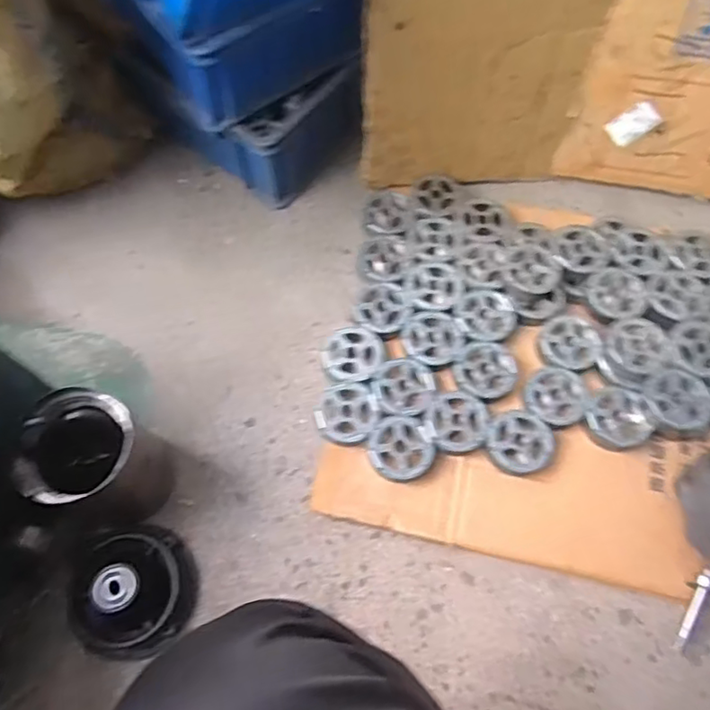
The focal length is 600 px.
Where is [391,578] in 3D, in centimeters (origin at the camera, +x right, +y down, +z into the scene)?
(4.3, 26.6, 71.8)

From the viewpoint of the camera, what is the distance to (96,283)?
0.886 m

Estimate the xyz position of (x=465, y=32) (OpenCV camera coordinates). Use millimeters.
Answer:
(143, -420, 786)

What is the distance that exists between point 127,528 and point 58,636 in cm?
13.8

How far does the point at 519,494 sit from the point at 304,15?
2.112 ft

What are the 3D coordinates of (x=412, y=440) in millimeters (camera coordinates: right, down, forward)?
(72, 106, 746)

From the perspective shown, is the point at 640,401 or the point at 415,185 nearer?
the point at 640,401

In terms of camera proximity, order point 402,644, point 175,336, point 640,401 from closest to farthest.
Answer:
point 402,644 → point 640,401 → point 175,336

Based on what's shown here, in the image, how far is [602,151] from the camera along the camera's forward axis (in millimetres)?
914

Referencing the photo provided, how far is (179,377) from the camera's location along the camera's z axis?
818 millimetres

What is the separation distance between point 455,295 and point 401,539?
1.082 ft

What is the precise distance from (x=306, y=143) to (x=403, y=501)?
0.538 m

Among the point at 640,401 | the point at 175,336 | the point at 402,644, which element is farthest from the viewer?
the point at 175,336

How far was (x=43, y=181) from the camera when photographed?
0.878 m

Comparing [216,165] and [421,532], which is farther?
[216,165]

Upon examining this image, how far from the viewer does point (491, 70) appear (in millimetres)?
830

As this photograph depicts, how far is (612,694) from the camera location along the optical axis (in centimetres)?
68.2

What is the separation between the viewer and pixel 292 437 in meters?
0.789

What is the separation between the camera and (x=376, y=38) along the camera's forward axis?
2.527 ft

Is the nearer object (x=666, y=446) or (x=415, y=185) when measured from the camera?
(x=666, y=446)

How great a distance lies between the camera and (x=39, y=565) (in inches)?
25.47

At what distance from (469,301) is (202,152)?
0.493m

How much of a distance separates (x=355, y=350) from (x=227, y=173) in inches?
15.08
